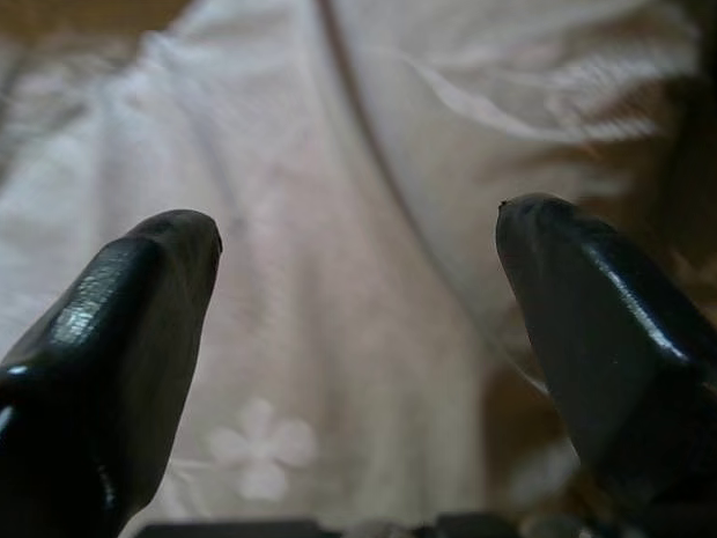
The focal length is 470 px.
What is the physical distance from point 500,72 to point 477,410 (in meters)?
0.17

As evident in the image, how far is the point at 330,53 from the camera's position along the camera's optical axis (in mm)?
272

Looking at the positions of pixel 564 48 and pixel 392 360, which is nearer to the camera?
pixel 392 360

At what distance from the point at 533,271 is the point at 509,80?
18.0cm

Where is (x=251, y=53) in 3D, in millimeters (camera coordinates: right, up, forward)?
(-68, 136, 291)

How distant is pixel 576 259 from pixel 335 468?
131 mm

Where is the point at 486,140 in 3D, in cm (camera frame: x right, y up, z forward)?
(6.1, 6.1, 22.1)

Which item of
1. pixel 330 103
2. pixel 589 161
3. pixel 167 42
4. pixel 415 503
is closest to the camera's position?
pixel 415 503

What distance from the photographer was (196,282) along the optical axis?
3.43 inches

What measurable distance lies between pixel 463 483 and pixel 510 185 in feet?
0.41

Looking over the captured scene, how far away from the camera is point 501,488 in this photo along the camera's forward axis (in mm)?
164

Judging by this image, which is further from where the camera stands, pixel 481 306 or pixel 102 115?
pixel 102 115

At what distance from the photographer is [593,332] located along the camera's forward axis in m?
0.07

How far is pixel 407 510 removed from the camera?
16.2 centimetres

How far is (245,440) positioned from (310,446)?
2.6 cm

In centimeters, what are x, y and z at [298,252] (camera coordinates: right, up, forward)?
(-2.8, 0.7, 21.5)

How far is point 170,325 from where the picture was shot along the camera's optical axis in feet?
0.24

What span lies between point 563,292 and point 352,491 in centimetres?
12.3

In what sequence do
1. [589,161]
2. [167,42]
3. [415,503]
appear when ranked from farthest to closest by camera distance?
1. [167,42]
2. [589,161]
3. [415,503]

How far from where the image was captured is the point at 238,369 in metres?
0.19

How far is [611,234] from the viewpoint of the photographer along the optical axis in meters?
0.07

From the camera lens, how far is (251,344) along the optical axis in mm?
198

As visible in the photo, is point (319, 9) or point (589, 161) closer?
point (589, 161)
